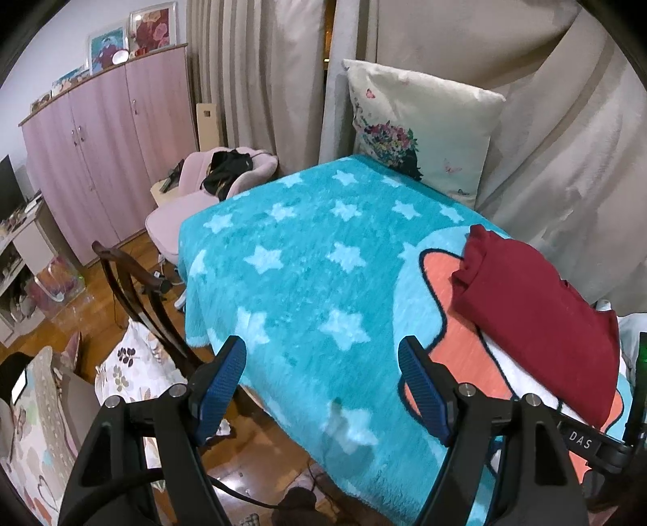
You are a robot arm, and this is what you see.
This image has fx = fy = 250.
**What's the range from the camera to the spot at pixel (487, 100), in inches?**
The spot at pixel (487, 100) sits about 10 inches away.

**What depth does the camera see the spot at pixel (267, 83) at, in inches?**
Roughly 31 inches from the viewpoint.

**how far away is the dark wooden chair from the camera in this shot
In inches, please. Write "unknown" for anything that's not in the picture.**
Around 15 inches.

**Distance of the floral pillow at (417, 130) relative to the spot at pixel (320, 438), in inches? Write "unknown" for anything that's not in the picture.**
Close to 20 inches.

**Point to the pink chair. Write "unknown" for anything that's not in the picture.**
(200, 194)

